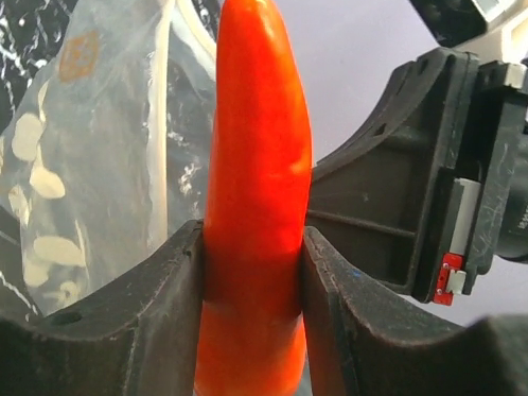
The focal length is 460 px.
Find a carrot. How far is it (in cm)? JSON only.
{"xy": [249, 365], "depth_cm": 12.8}
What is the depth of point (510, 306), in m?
0.63
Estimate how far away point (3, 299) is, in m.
0.34
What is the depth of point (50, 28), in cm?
48.7
